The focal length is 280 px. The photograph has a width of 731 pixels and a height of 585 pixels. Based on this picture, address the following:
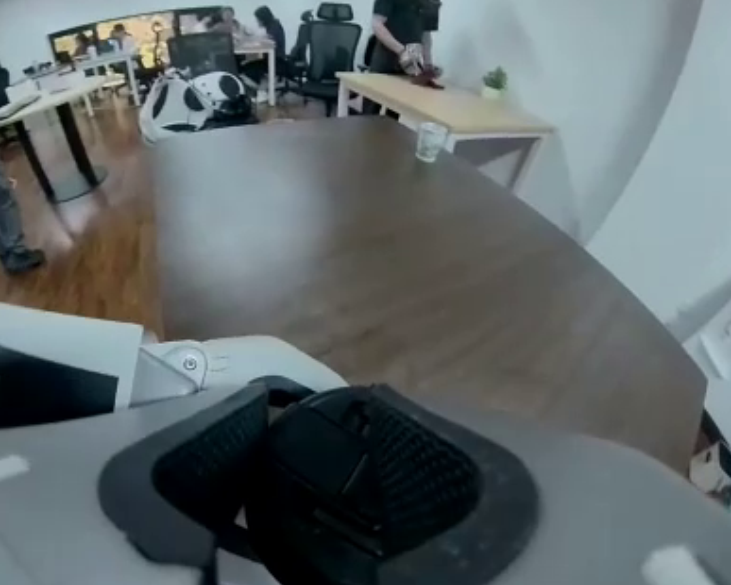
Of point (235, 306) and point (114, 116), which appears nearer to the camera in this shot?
point (235, 306)

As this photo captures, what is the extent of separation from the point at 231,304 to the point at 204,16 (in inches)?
201.87

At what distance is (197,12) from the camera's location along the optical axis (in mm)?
2471

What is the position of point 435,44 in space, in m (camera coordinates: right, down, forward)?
(0.564, -1.726, 1.547)

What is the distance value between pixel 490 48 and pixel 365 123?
1.332 m

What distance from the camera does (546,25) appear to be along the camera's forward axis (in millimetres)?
996

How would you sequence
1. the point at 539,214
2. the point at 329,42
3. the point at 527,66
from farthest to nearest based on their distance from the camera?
1. the point at 329,42
2. the point at 527,66
3. the point at 539,214

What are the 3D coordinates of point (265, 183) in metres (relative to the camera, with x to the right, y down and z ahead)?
(-0.194, -0.210, 0.500)

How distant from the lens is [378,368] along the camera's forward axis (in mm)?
321

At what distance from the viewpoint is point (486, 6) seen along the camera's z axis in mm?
1145

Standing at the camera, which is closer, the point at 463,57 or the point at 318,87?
the point at 463,57

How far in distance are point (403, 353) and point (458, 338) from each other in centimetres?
8.0

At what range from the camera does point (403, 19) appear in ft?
3.783

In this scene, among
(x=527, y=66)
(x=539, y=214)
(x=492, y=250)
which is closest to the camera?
(x=492, y=250)

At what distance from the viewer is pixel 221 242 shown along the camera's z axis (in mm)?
386

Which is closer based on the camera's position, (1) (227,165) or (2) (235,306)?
(2) (235,306)

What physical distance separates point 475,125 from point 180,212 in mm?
1137

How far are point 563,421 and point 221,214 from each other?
1.888ft

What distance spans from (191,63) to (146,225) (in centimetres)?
105.0

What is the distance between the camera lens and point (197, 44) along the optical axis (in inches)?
44.50

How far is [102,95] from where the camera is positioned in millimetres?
2239

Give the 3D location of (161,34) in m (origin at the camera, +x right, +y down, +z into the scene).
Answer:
(-2.752, -3.502, 2.275)

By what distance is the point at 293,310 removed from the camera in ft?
1.133
